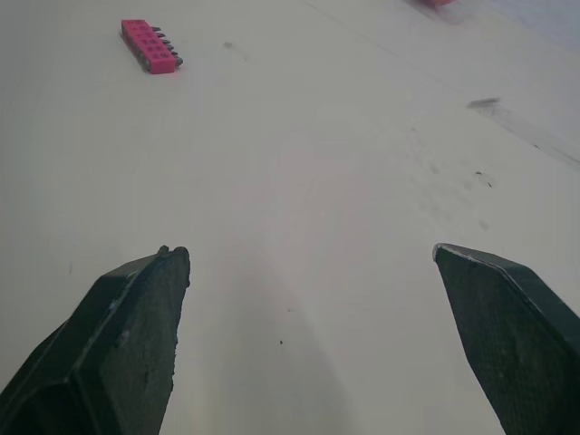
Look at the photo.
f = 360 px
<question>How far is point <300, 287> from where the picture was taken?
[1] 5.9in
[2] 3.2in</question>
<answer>[1]</answer>
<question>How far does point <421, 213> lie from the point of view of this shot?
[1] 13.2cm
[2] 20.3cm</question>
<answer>[2]</answer>
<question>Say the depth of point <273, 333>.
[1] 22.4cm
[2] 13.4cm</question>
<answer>[2]</answer>
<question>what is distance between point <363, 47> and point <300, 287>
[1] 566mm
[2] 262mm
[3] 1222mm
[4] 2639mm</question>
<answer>[2]</answer>
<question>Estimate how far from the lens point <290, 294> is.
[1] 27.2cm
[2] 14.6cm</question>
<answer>[2]</answer>
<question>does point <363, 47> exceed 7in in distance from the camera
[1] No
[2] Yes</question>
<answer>[2]</answer>
